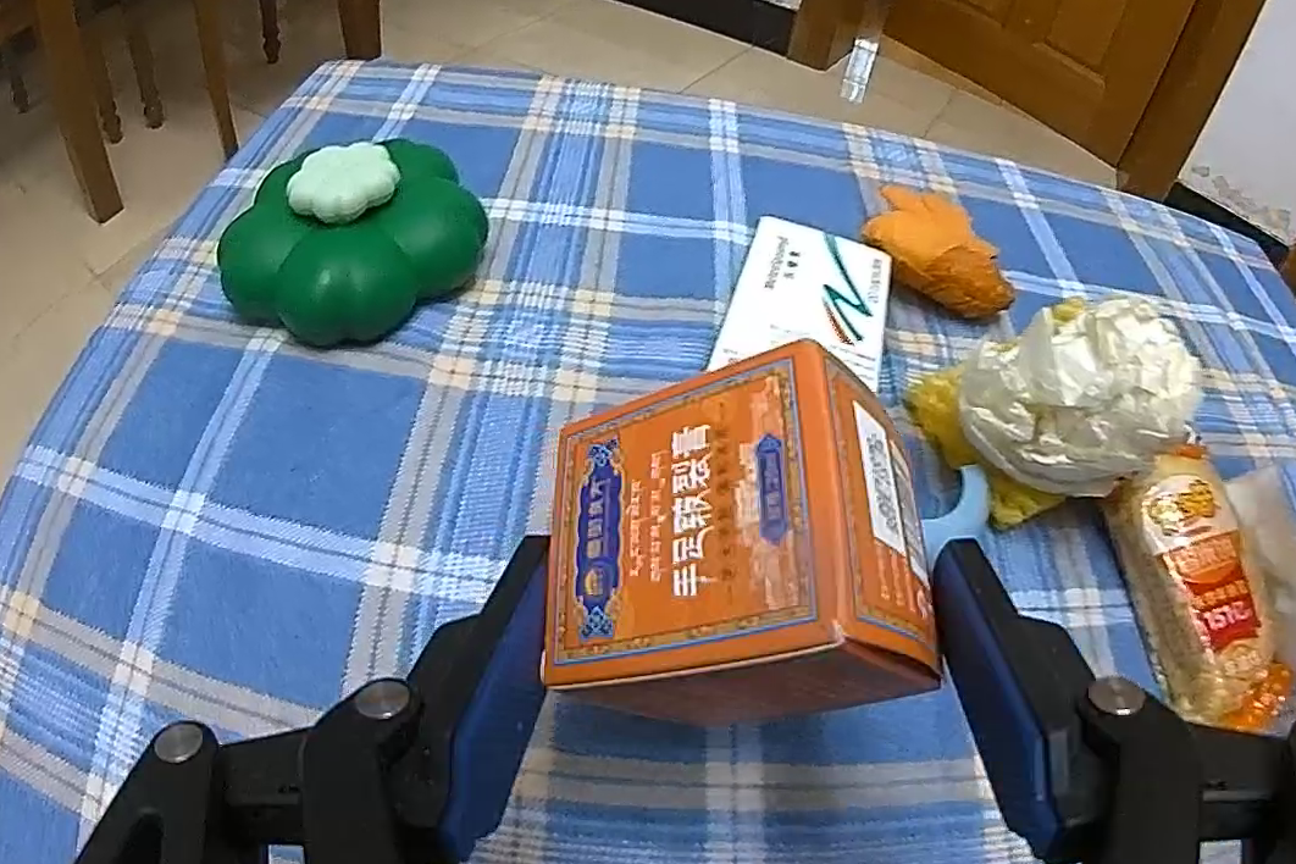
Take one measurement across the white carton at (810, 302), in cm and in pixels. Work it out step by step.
True size ≈ 5.0 cm
Edges: (734, 291), (886, 313)
Size in pixels = √((886 - 734)² + (313 - 291)²) = 154 px
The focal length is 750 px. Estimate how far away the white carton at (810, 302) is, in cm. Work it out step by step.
Distance = focal length × true size / size in pixels = 750 × 5.0 / 154 = 24.4 cm
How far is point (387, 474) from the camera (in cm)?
18.5
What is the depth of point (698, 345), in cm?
24.3
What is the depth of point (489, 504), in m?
0.187
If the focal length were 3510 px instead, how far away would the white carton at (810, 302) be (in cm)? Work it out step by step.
Distance = focal length × true size / size in pixels = 3510 × 5.0 / 154 = 114.0 cm
